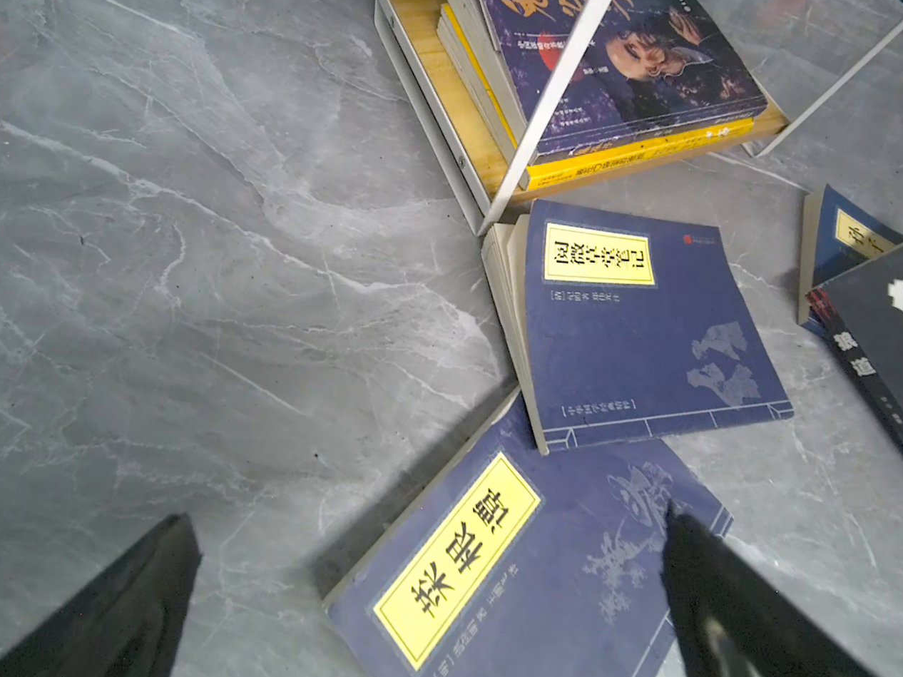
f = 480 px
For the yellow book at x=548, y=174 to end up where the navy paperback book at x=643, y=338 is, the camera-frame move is 6 cm right, 9 cm down and 1 cm back.
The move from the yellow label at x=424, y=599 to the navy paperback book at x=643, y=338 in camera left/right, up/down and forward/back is 13 cm right, 10 cm up and 8 cm forward.
